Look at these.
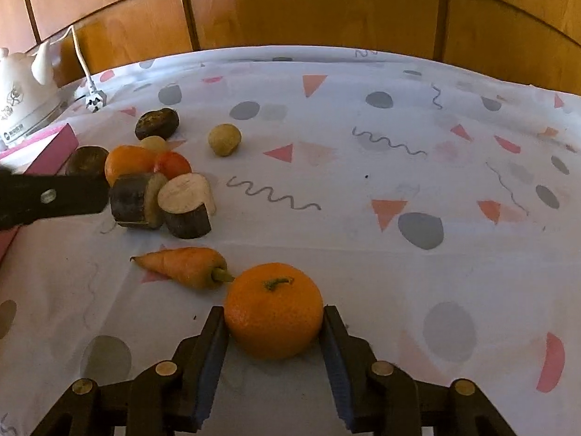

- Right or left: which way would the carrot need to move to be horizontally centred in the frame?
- Right.
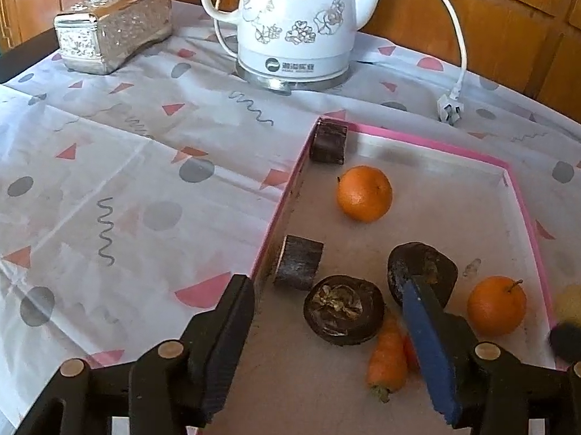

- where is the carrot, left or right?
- Right.
